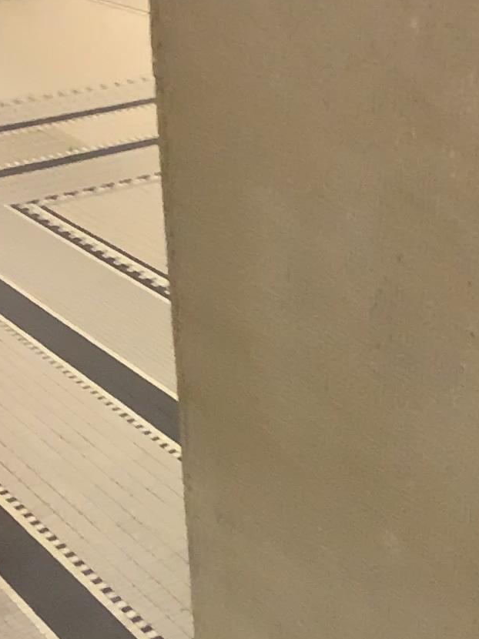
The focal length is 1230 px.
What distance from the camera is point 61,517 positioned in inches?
106

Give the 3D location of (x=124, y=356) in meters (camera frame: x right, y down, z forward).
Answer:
(-0.33, 0.11, 3.51)

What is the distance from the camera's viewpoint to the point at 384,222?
3.34ft

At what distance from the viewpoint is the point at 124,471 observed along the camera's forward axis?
288cm

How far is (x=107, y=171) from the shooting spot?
4.83 m

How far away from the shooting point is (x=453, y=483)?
103 centimetres

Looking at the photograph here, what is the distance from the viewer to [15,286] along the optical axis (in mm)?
3976

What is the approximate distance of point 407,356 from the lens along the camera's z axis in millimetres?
1035

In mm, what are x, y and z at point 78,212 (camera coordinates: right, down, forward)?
(-584, -386, 4511)

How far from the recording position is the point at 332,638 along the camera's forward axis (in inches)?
49.6

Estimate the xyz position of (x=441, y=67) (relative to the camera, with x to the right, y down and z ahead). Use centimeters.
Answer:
(15, -18, 92)

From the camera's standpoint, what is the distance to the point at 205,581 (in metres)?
1.46
